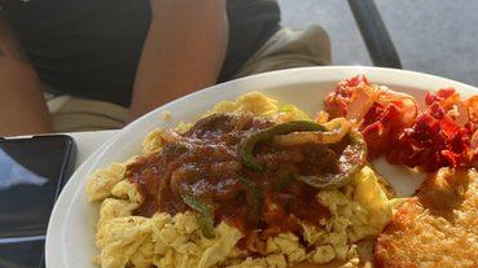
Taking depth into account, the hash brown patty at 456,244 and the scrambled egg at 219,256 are 0.133 m apart.
